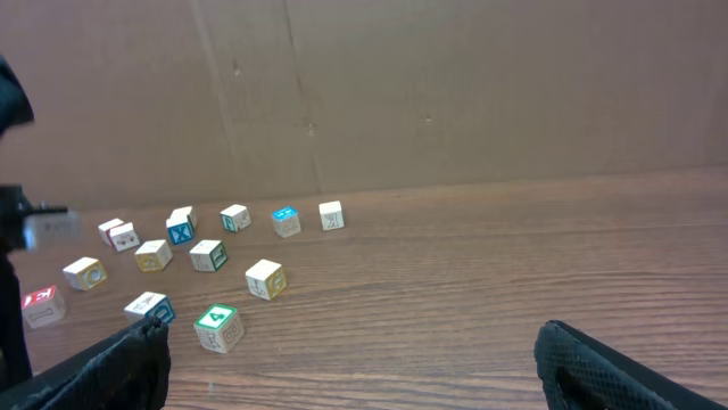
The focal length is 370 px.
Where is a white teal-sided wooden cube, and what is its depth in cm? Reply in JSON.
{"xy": [218, 325], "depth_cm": 33.5}
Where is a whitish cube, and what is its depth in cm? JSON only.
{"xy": [152, 255], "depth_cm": 48.1}
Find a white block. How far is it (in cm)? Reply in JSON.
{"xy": [43, 305], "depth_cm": 41.0}
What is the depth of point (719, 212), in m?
0.450
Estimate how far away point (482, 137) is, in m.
0.584
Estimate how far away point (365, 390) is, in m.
0.290
